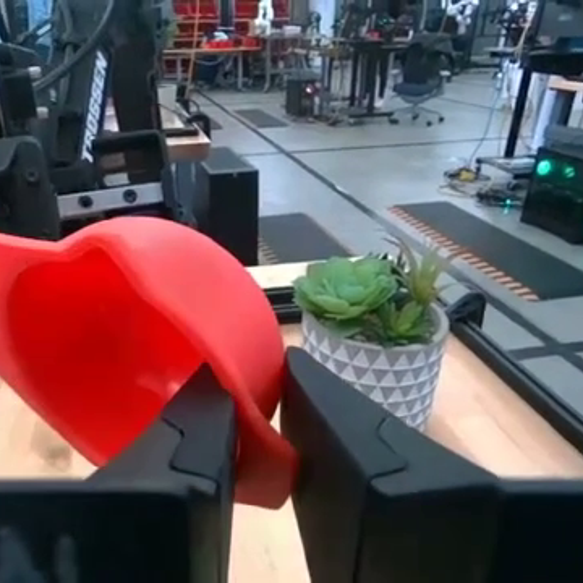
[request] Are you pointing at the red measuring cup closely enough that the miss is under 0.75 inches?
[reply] nope
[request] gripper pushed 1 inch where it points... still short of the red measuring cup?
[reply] nope
